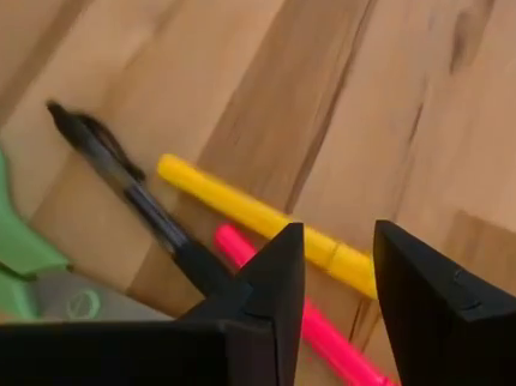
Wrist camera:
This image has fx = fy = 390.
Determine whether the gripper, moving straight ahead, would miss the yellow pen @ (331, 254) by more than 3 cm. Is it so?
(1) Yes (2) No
2
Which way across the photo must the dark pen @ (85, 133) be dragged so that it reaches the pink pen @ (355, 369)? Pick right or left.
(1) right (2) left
1
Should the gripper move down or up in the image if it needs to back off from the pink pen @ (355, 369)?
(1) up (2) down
1
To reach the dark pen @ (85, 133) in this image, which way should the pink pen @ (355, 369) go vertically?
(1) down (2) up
2
